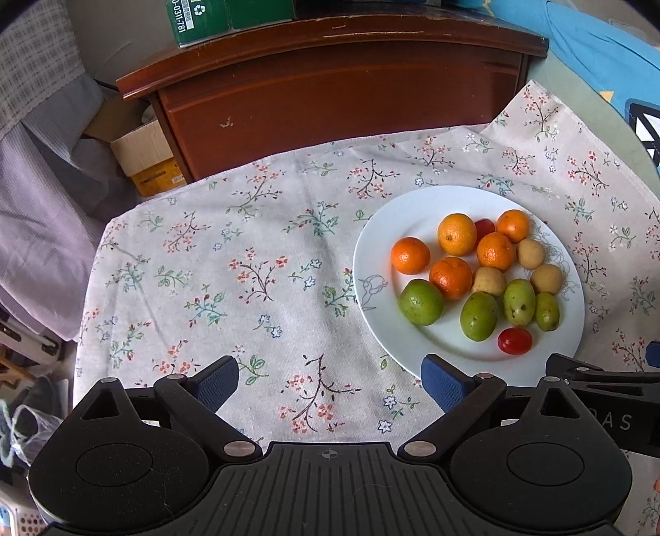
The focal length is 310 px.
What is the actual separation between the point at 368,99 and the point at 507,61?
0.196 m

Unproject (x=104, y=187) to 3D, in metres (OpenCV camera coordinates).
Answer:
(-0.378, -0.162, 0.393)

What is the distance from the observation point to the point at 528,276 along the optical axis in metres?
0.223

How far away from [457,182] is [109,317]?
0.381 meters

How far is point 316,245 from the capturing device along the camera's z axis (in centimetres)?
26.8

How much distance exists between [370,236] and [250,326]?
0.397 feet

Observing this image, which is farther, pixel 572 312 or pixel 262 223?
pixel 262 223

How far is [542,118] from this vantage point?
0.270 m

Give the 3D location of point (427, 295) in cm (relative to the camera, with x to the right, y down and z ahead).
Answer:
(6.5, 0.7, 19.8)

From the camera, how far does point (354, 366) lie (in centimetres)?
20.9

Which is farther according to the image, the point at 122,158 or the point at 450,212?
the point at 122,158

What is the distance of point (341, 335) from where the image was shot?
0.222m

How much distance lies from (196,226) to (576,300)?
1.230 feet

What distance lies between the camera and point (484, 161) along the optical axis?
0.317 m

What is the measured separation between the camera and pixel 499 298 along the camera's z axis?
20.9cm

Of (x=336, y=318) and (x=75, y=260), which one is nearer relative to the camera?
(x=336, y=318)

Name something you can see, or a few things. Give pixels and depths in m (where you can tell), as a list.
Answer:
- dark wooden cabinet [330, 90]: 0.280 m
- floral tablecloth [230, 264]: 0.270 m
- cardboard box [142, 152]: 0.387 m
- white plate [374, 255]: 0.243 m
- green box [206, 18]

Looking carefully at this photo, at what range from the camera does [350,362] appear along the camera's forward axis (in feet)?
0.691
